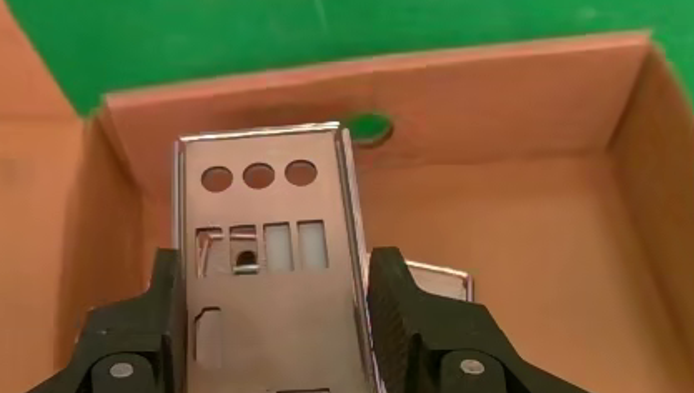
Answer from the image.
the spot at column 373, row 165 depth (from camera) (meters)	0.30
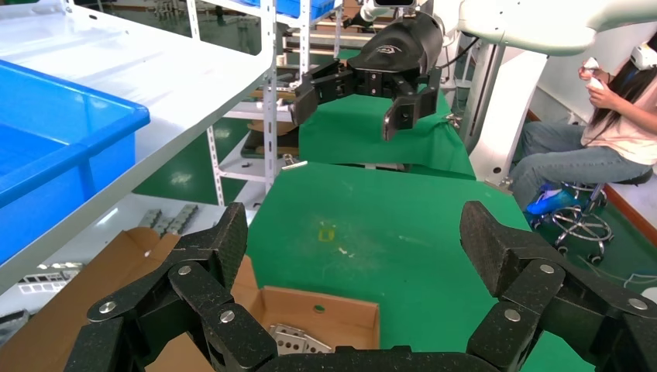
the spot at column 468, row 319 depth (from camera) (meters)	0.55
